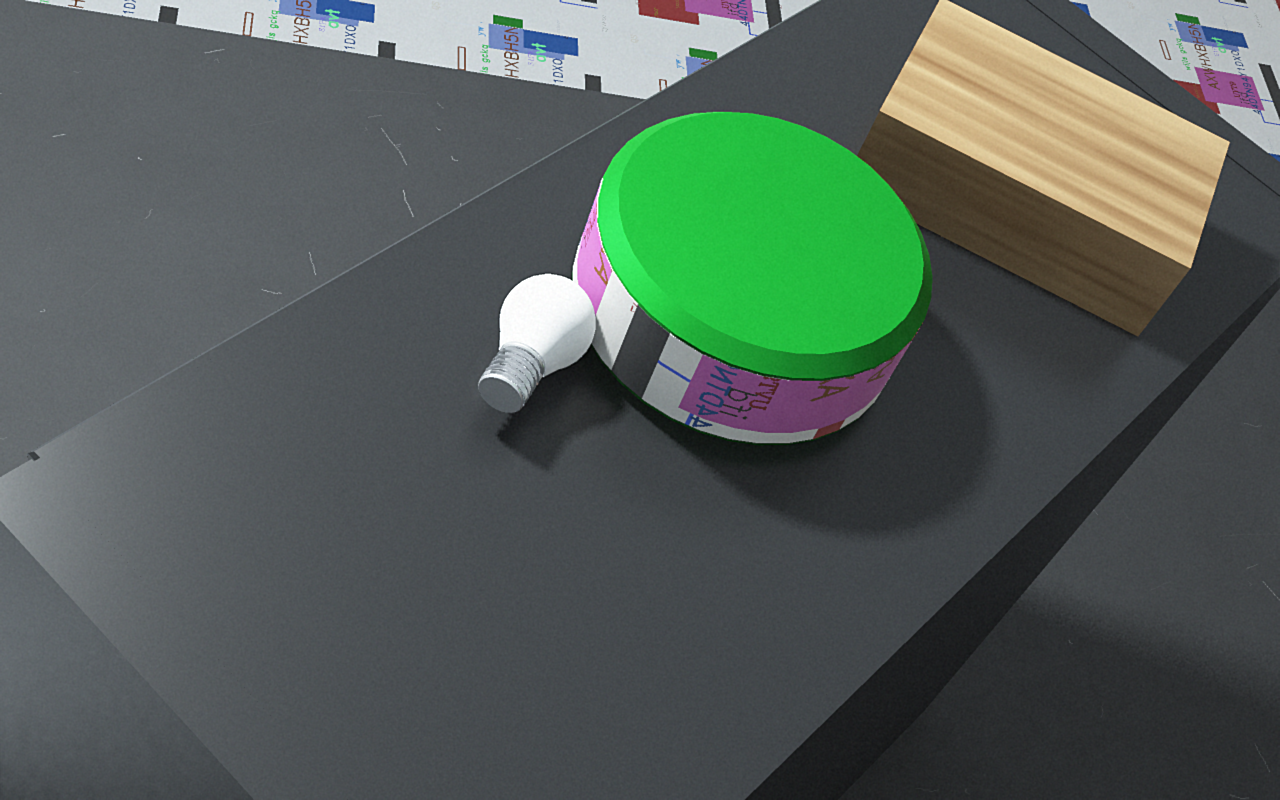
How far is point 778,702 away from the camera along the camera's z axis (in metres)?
0.383

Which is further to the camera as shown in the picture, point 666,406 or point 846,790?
point 846,790

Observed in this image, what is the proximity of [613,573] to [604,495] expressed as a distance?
0.068ft

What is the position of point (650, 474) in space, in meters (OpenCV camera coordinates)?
(0.002, 0.018, 0.411)

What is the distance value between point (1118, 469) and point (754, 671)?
0.811 feet

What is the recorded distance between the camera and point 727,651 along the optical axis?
15.27 inches

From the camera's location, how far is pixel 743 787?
0.369 metres

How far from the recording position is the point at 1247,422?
0.957 meters

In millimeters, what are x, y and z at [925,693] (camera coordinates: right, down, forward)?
(110, 113, 673)

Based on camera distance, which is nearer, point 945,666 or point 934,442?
point 934,442

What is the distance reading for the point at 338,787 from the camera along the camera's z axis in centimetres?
34.6

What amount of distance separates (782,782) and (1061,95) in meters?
0.209

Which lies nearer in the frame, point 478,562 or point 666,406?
point 478,562

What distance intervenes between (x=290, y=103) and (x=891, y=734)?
1.502 feet

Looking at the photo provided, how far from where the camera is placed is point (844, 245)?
423mm

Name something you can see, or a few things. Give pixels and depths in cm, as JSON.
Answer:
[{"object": "block", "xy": [1045, 167], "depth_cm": 47.0}]

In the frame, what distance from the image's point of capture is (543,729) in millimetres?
365

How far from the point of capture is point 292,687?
356 millimetres
